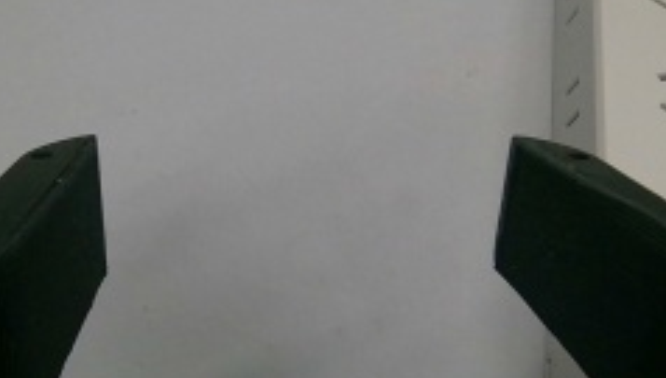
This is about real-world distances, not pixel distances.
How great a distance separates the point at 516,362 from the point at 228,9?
134 mm

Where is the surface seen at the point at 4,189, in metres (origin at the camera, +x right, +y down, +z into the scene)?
(-0.046, 0.000, 0.079)

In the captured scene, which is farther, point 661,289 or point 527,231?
point 527,231

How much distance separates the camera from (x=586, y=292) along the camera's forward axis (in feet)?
0.296

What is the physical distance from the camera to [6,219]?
0.236 ft

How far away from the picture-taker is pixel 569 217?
92 mm

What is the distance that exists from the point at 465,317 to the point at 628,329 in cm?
7.5

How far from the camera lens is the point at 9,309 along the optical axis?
66 mm

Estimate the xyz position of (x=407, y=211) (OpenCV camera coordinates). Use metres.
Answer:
(0.020, 0.006, 0.169)

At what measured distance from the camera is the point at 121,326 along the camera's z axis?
0.456 ft

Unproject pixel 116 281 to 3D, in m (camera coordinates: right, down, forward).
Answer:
(-0.053, 0.023, 0.144)

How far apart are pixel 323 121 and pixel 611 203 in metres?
0.104

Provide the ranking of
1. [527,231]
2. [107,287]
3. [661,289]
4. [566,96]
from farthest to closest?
[566,96] > [107,287] > [527,231] > [661,289]

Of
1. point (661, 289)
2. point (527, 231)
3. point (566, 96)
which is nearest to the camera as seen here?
point (661, 289)

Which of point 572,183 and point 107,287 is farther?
point 107,287

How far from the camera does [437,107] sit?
19.0 centimetres

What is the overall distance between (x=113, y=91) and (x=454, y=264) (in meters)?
0.108

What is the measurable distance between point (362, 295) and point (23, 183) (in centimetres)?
9.4

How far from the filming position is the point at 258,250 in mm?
155

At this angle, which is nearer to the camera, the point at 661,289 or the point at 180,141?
the point at 661,289

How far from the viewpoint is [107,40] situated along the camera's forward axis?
0.591ft

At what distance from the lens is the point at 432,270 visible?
0.531ft

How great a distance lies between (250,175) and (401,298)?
0.051 m
